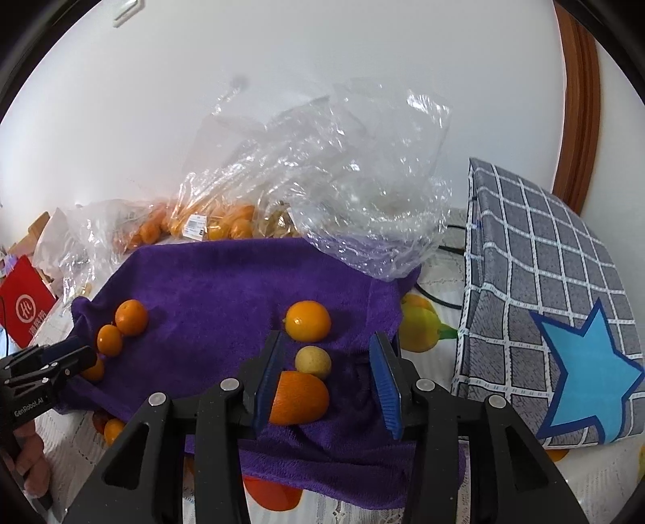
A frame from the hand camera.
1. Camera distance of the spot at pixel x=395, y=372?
~8.3 centimeters.
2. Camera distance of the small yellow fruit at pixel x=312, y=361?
~15.3 centimeters.
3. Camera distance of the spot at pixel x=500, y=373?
~13.0 centimeters.
